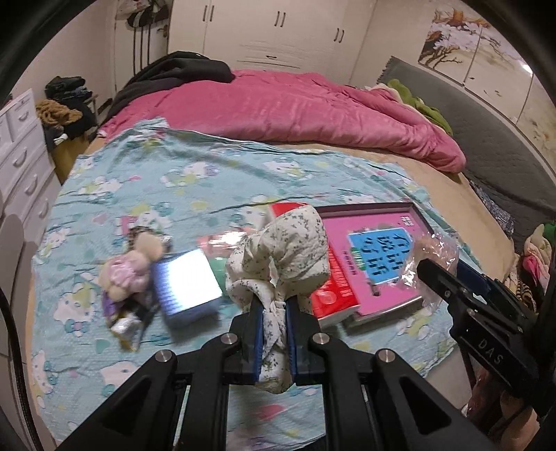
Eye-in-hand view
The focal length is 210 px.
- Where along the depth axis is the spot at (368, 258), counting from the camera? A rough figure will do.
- Somewhere near 15 inches.
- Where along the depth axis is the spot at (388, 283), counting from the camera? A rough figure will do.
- Somewhere near 13 inches.
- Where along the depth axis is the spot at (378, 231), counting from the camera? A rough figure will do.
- Somewhere near 16 inches.
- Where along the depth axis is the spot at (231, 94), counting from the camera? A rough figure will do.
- Somewhere near 23 inches.
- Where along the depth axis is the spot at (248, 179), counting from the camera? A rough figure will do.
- Somewhere near 18 inches.
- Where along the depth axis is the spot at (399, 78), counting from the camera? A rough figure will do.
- Somewhere near 53 inches.
